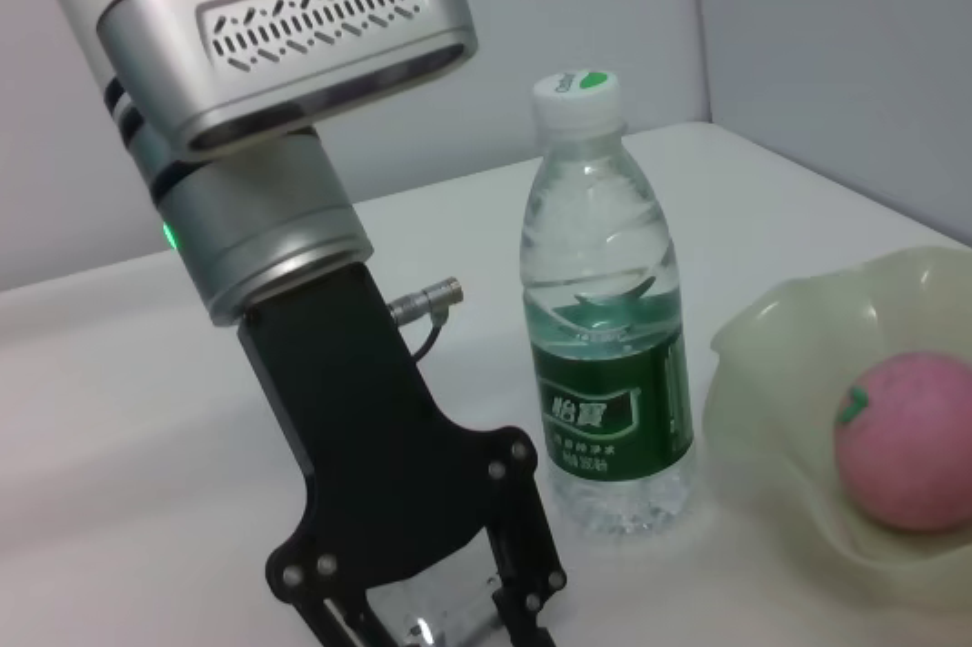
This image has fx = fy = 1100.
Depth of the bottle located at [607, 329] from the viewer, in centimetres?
39.4 cm.

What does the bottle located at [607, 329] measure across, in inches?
2.3 in.

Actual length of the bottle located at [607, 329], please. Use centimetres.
17.9 cm.

